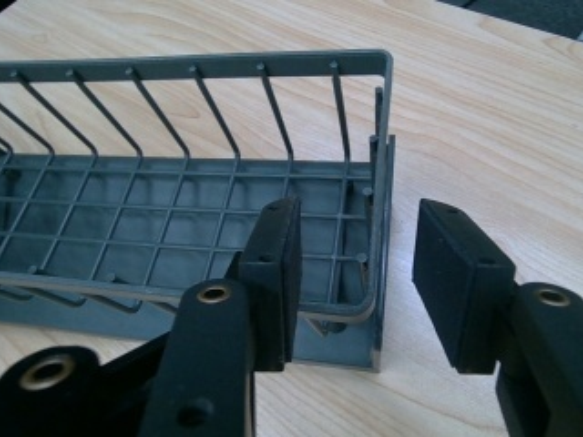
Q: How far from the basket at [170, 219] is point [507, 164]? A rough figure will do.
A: 19 cm.
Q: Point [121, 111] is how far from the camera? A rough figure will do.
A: 30 cm.
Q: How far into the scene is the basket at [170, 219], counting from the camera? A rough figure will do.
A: 21 cm.
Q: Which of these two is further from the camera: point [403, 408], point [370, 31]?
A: Point [370, 31].
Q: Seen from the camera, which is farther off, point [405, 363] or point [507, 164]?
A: Point [507, 164].
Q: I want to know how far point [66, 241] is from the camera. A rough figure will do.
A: 22 cm.
